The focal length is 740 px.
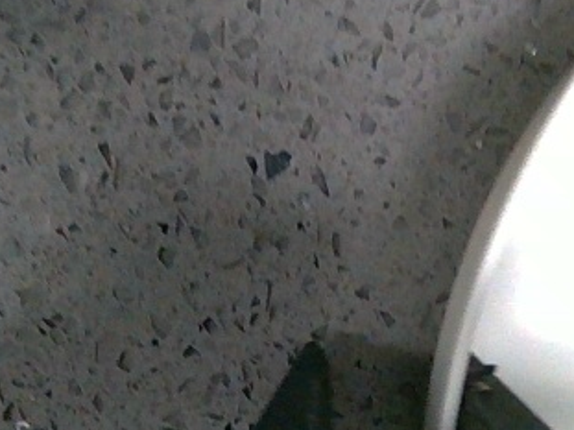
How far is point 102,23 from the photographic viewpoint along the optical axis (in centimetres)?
9.3

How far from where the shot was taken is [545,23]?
0.358ft

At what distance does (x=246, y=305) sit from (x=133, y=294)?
0.01 meters

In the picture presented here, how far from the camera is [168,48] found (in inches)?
3.73

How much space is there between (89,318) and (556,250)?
0.07 metres

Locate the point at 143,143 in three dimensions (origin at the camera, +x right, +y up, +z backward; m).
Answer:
(-0.018, 0.009, -0.094)

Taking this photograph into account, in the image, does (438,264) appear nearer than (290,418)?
No

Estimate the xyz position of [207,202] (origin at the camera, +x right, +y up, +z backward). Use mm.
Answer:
(-10, 2, -96)

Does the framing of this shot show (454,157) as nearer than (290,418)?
No

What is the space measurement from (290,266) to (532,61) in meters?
0.05

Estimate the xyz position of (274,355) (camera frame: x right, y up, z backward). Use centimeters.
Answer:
(-0.2, -1.9, -9.8)

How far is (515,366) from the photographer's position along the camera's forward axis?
105 millimetres

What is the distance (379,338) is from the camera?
10.2cm

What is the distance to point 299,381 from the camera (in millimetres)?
90

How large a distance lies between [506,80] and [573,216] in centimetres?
2.2

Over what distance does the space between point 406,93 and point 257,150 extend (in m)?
0.02

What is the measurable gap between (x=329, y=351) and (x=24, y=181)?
4.5 cm

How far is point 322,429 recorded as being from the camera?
0.09 m

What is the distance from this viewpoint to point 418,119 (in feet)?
0.34

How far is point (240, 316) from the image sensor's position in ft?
0.32
